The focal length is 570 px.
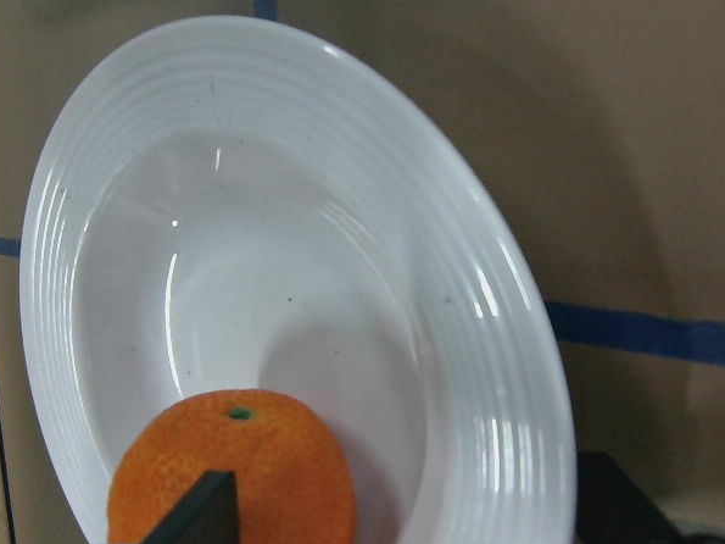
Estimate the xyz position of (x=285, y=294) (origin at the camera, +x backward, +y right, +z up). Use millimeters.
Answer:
(-189, -26, -8)

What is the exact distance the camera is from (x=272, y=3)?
18.1 cm

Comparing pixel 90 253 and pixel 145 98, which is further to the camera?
pixel 90 253

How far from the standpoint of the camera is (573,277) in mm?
142

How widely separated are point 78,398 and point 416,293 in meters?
0.166

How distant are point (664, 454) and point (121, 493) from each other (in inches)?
5.48

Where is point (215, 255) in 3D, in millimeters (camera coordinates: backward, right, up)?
(-202, -53, 6)

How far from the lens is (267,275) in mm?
192

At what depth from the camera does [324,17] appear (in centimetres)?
17.1

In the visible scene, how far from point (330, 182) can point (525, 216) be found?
0.051 meters

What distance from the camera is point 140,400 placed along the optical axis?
0.228 meters

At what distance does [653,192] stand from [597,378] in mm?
48

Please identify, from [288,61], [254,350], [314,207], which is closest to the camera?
[288,61]

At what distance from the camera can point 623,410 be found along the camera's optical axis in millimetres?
141

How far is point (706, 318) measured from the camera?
0.128m

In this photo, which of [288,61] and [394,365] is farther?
[394,365]

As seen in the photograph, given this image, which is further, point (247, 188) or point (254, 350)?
point (254, 350)

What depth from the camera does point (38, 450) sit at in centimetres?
32.5

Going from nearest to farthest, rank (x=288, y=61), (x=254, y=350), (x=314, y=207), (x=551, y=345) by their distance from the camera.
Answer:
(x=551, y=345), (x=288, y=61), (x=314, y=207), (x=254, y=350)

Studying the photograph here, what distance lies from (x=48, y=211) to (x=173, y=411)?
3.91 inches

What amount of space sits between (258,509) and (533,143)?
11.4cm

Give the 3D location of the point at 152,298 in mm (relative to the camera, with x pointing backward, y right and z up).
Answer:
(-219, -81, -10)

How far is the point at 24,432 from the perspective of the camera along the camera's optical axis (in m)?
0.331
